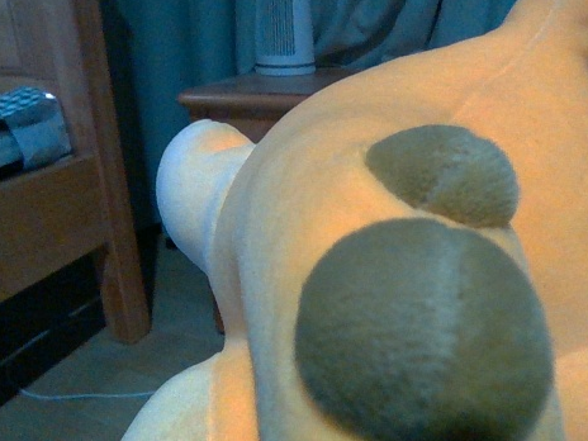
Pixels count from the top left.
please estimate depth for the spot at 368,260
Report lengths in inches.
2.5

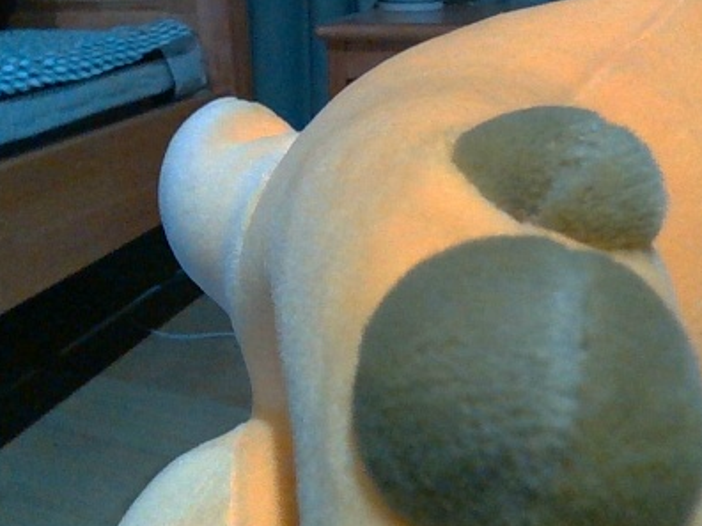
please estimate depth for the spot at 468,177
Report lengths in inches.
2.8

